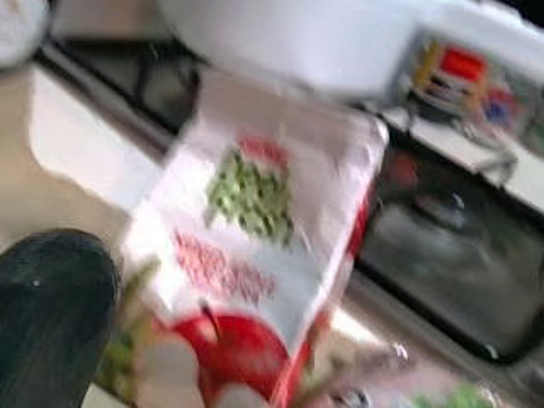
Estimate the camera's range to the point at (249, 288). I'd estimate 22.5 cm.
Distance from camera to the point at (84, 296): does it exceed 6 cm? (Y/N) Y
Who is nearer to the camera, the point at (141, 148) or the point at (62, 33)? Pretty sure it's the point at (141, 148).
